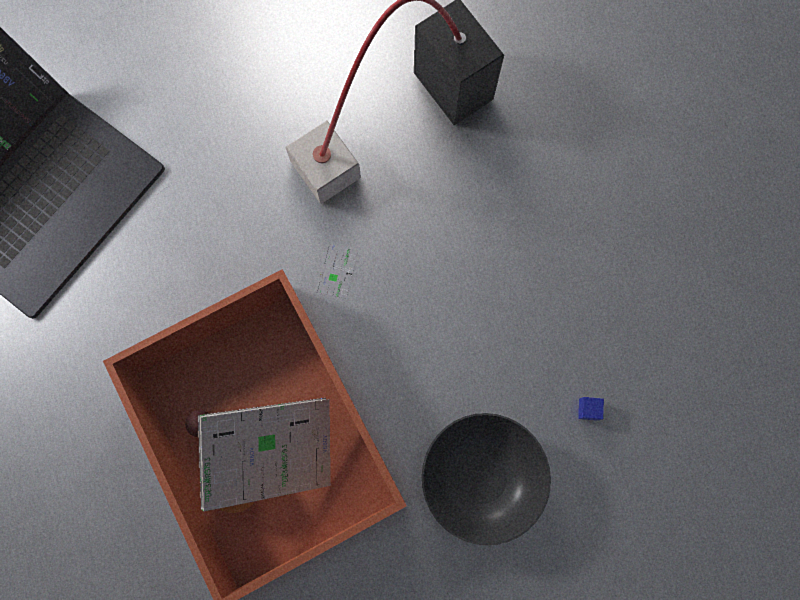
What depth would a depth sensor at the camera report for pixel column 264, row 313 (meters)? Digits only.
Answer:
1.37
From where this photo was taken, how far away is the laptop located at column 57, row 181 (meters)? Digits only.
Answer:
1.41
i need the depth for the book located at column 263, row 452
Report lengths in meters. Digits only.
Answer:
1.23
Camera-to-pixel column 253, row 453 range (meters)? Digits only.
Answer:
1.22
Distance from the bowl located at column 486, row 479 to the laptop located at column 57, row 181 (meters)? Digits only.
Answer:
0.87
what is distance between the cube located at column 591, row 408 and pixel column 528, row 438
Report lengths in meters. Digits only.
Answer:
0.12
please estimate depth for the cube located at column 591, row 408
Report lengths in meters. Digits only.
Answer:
1.31
